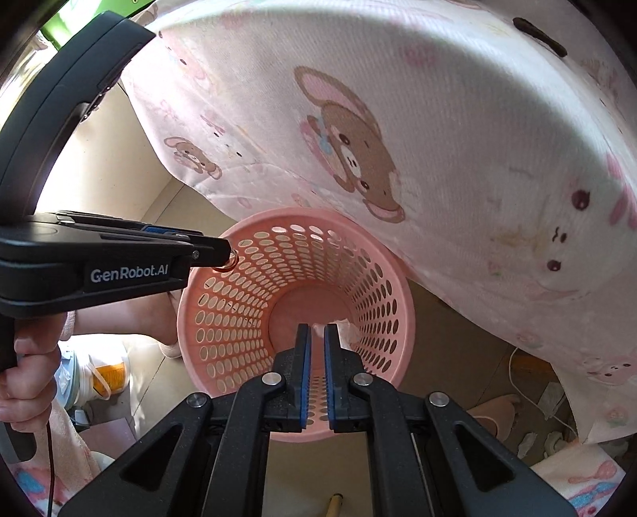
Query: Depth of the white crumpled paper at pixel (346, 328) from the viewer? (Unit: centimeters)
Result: Around 42.3 centimeters.
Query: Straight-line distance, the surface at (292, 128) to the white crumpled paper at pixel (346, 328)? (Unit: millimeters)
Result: 367 millimeters or so.
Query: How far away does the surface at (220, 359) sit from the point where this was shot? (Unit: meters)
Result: 0.274 meters, roughly.
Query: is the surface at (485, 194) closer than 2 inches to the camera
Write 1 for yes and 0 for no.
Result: 0
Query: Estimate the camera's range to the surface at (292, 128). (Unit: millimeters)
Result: The camera is 110 millimeters from the surface at (292, 128).
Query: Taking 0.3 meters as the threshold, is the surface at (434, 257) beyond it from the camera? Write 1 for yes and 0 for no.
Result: 0
